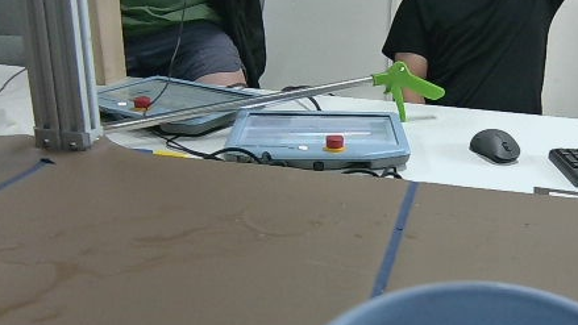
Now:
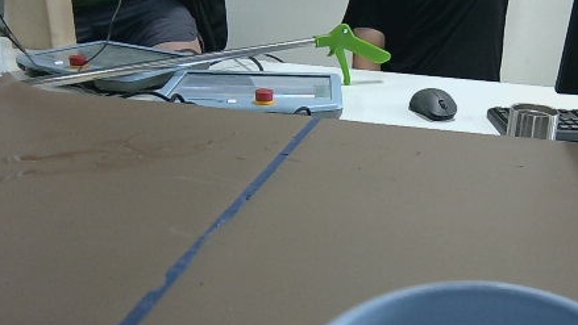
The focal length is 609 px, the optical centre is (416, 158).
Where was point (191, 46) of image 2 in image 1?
[238, 78]
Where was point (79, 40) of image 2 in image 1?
[127, 72]
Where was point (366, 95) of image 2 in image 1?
[425, 134]
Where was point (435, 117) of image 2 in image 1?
[498, 160]
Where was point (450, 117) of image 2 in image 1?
[514, 160]
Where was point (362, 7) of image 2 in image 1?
[405, 32]
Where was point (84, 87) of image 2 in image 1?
[150, 131]
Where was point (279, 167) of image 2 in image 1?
[399, 247]
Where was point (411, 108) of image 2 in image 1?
[472, 149]
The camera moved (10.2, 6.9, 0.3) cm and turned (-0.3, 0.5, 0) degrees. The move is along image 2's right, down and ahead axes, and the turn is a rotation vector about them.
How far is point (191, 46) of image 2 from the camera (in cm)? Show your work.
Match in image 1: (238, 78)
Lens distortion: small
With the camera's turn undone = (238, 78) rotated by (0.3, -0.5, 0) degrees = (232, 75)
Parallax in x = 232 - 191 = 41 px
Pixels from centre = 232 - 416 = -184 px
Depth = (focal length * move right - pixels from centre * move ahead) / parallax = (609 * 10.2 - (-184) * 0.3) / 41 = (6211.8 - (-55.2)) / 41 = 6267 / 41 = 152.9 cm
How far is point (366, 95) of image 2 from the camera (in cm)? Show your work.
Match in image 1: (425, 134)
Lens distortion: small
With the camera's turn undone = (425, 134) rotated by (0.3, -0.5, 0) degrees = (420, 131)
Parallax in x = 420 - 366 = 54 px
Pixels from centre = 420 - 416 = 4 px
Depth = (focal length * move right - pixels from centre * move ahead) / parallax = (609 * 10.2 - 4 * 0.3) / 54 = (6211.8 - 1.2) / 54 = 6210.6 / 54 = 115.0 cm
